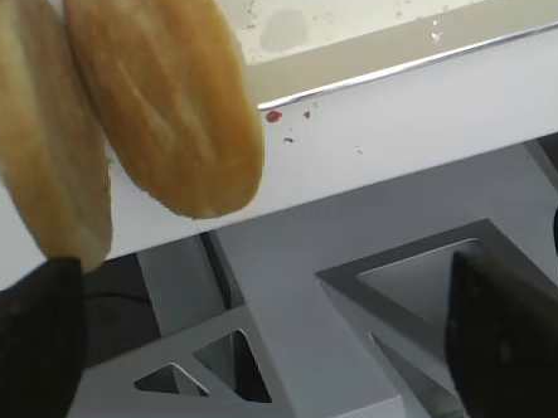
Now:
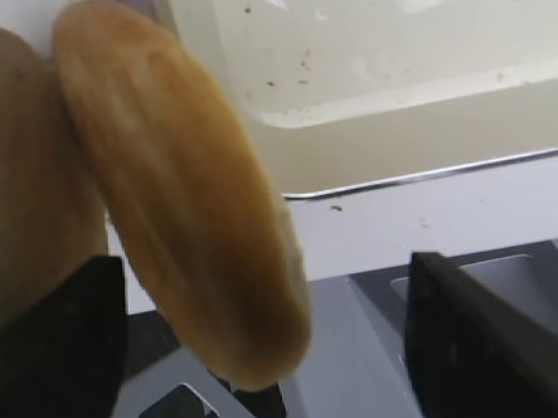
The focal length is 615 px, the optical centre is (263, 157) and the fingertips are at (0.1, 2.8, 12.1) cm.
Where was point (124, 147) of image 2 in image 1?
[123, 29]
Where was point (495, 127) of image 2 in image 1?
[399, 47]
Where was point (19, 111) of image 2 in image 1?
[44, 30]
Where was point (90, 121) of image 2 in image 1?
[95, 28]
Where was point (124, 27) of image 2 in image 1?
out of view
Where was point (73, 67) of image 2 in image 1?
out of view
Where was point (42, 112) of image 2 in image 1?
[56, 35]
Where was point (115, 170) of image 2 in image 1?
[115, 62]
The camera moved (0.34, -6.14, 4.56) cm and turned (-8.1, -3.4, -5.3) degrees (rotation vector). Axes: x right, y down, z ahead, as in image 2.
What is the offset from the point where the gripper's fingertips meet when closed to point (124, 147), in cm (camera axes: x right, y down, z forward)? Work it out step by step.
Match in image 1: (123, 29)
Lens distortion: small
With the camera's turn undone = (123, 29) rotated by (8.1, 3.4, 5.3) degrees = (173, -74)
Disparity in y = -74 − 147 = -221 px
Pixels from centre = -74 − 157 = -231 px
Depth = (focal length × move down − pixels from centre × move ahead) ÷ disparity = (615 × (-6.14) − (-231) × 4.56) ÷ (-221) = (-3776.1 − (-1053.36)) ÷ (-221) = -2722.74 ÷ (-221) = 12.3 cm
Right of the camera = (x − centre x) × depth ÷ focal length = (124 − 263) × 12.3 ÷ 615 = -2.8 cm
Down from the camera = (y − centre y) × depth ÷ focal length = (147 − 157) × 12.3 ÷ 615 = -0.2 cm
From the fingertips = (right, down, depth) − fingertips = (-2.8, -0.2, 12.3) − (0.1, 2.8, 12.1) = (-2.9, -3.0, 0.2) cm
Is that point where the fingertips would close? no
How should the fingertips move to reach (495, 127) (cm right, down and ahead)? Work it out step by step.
Match in image 1: (399, 47)
Lens distortion: small
With the camera's turn undone = (399, 47) rotated by (8.1, 3.4, 5.3) degrees = (458, -32)
Disparity in y = -32 − 127 = -159 px
Pixels from centre = -32 − 157 = -189 px
Depth = (focal length × move down − pixels from centre × move ahead) ÷ disparity = (615 × (-6.14) − (-189) × 4.56) ÷ (-159) = (-3776.1 − (-861.84)) ÷ (-159) = -2914.26 ÷ (-159) = 18.3 cm
Right of the camera = (x − centre x) × depth ÷ focal length = (495 − 263) × 18.3 ÷ 615 = 6.9 cm
Down from the camera = (y − centre y) × depth ÷ focal length = (127 − 157) × 18.3 ÷ 615 = -0.9 cm
From the fingertips = (right, down, depth) − fingertips = (6.9, -0.9, 18.3) − (0.1, 2.8, 12.1) = (6.8, -3.7, 6.2) cm
Is that point where the fingertips would close? no
